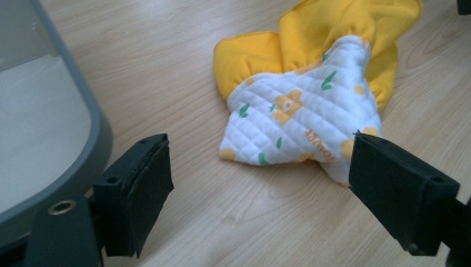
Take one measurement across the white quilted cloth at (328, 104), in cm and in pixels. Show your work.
Real span: about 11.3 cm
Edges: (237, 86), (378, 115)
Span in pixels = sqrt((378 - 237)^2 + (115 - 86)^2) = 144 px
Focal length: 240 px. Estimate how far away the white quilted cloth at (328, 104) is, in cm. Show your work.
Depth = focal length * real span / span in pixels = 240 * 11.3 / 144 = 18.8 cm
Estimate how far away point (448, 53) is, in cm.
28.1
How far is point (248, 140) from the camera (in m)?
0.20
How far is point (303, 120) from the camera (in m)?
0.16
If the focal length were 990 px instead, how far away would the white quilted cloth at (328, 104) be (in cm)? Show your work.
Depth = focal length * real span / span in pixels = 990 * 11.3 / 144 = 77.7 cm
